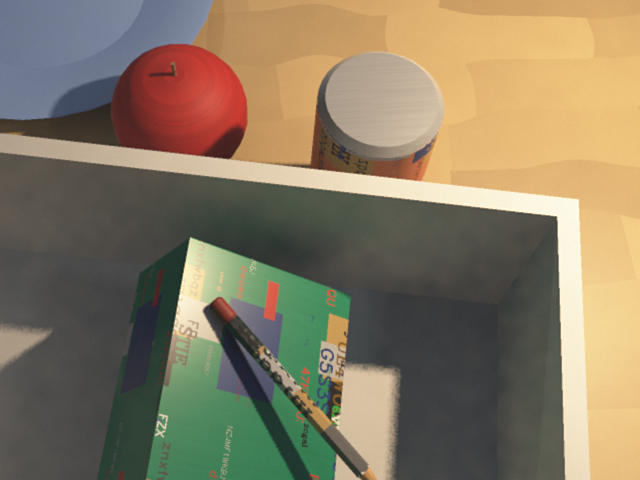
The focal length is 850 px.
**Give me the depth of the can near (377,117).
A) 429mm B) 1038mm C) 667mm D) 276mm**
A)

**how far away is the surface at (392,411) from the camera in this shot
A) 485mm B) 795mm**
A)

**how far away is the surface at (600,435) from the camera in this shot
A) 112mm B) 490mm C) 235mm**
B)

